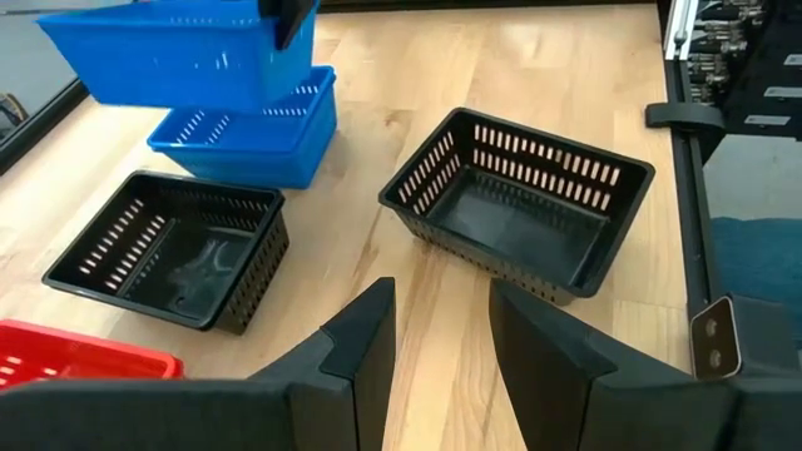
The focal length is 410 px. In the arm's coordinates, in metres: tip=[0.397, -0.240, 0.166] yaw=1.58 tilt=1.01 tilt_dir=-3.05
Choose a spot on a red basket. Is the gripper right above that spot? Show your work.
Red basket: pixel (45, 352)
Where the gripper would land: (455, 432)
Gap right in the picture ≈ -0.269 m
Gap up in the picture ≈ 0.045 m
Picture right, in the arm's axes = (cos(yaw), sin(yaw)) = (cos(1.58), sin(1.58)) = (-0.009, 1.000)
Picture up, in the arm's axes = (-sin(yaw), cos(yaw)) = (-1.000, -0.009)
Move = gap right × picture right + gap up × picture up = -0.269 × (-0.009, 1.000) + 0.045 × (-1.000, -0.009) = (-0.043, -0.269) m
Goal = tip + move = (0.397, -0.240) + (-0.043, -0.269) = (0.354, -0.509) m
Distance to move = √((-0.043)² + (-0.269)²) = 0.272 m
Lined up (within 0.02 m)? 0.272 ≥ 0.02, so no
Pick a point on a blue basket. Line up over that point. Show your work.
Blue basket: pixel (246, 149)
Where the gripper would land: (455, 432)
Gap right in the picture ≈ -0.158 m
Gap up in the picture ≈ 0.207 m
Picture right, in the arm's axes = (cos(yaw), sin(yaw)) = (cos(1.58), sin(1.58)) = (-0.009, 1.000)
Picture up, in the arm's axes = (-sin(yaw), cos(yaw)) = (-1.000, -0.009)
Move = gap right × picture right + gap up × picture up = -0.158 × (-0.009, 1.000) + 0.207 × (-1.000, -0.009) = (-0.206, -0.160) m
Goal = tip + move = (0.397, -0.240) + (-0.206, -0.160) = (0.191, -0.400) m
Distance to move = √((-0.206)² + (-0.160)²) = 0.261 m
Already lined up (within 0.02 m)? 0.261 ≥ 0.02, so no
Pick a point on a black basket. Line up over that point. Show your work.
Black basket: pixel (516, 196)
Where the gripper would land: (455, 432)
Gap right in the picture ≈ 0.063 m
Gap up in the picture ≈ 0.174 m
Picture right, in the arm's axes = (cos(yaw), sin(yaw)) = (cos(1.58), sin(1.58)) = (-0.009, 1.000)
Picture up, in the arm's axes = (-sin(yaw), cos(yaw)) = (-1.000, -0.009)
Move = gap right × picture right + gap up × picture up = 0.063 × (-0.009, 1.000) + 0.174 × (-1.000, -0.009) = (-0.175, 0.061) m
Goal = tip + move = (0.397, -0.240) + (-0.175, 0.061) = (0.222, -0.179) m
Distance to move = √((-0.175)² + 0.061²) = 0.185 m
Already lined up (within 0.02 m)? 0.185 ≥ 0.02, so no
